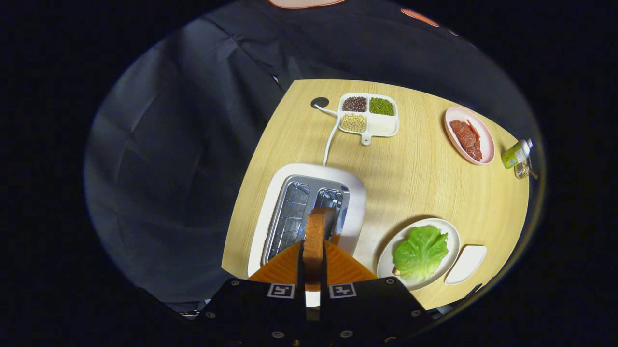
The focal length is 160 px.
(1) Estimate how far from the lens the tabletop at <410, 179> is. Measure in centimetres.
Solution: roughly 30.3 centimeters
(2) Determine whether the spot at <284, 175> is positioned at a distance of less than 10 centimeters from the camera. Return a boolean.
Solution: false
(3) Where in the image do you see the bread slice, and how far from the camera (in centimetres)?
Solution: <315, 236>, 11.7 centimeters
